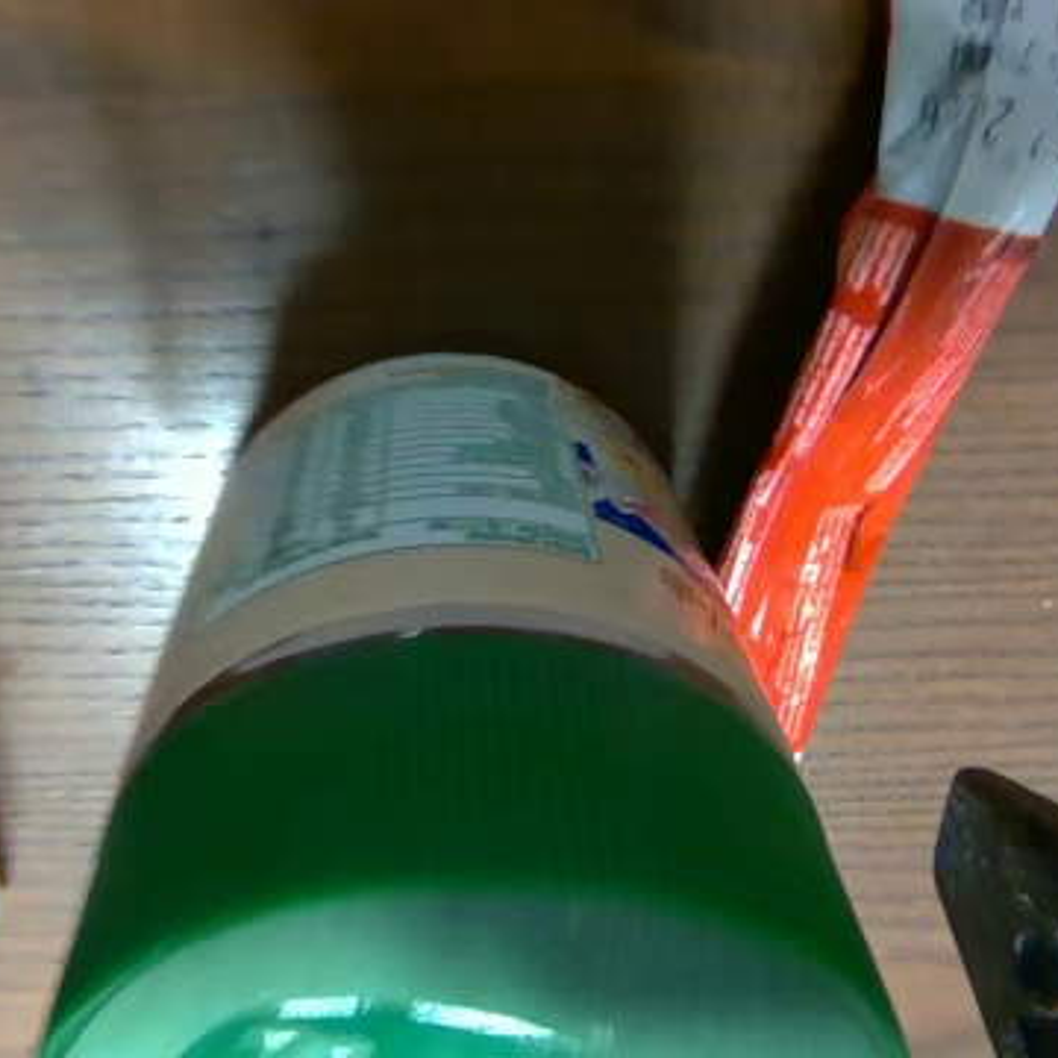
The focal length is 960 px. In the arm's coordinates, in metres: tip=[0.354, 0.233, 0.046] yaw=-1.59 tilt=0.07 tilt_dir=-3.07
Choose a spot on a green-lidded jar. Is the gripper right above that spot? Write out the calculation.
Green-lidded jar: at (462, 847)
Going straight down, the gripper lands at: (431, 572)
Error right in the picture ≈ 0.002 m
Error up in the picture ≈ 0.031 m (as if seen from straight overhead; perspective puts the point's pixel below the landing spot)
Picture right, in the arm's axes = (cos(yaw), sin(yaw)) = (cos(-1.59), sin(-1.59)) = (-0.019, -1.000)
Picture up, in the arm's axes = (-sin(yaw), cos(yaw)) = (1.000, -0.019)
Move = error right × picture right + error up × picture up = 0.002 × (-0.019, -1.000) + 0.031 × (1.000, -0.019) = (0.031, -0.003) m
Goal = tip + move = (0.354, 0.233) + (0.031, -0.003) = (0.385, 0.230) m
Length of the move = √(0.031² + (-0.003)²) = 0.031 m
Lined up (within 0.02 m)? 0.031 ≥ 0.02, so no
